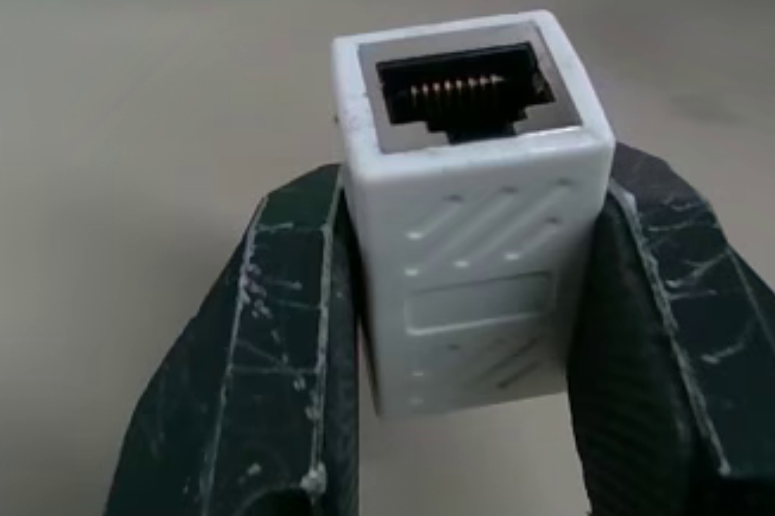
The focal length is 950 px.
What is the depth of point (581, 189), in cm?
7.6
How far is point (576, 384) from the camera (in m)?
0.084
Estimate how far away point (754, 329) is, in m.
0.065
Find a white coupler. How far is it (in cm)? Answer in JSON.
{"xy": [471, 200], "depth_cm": 7.6}
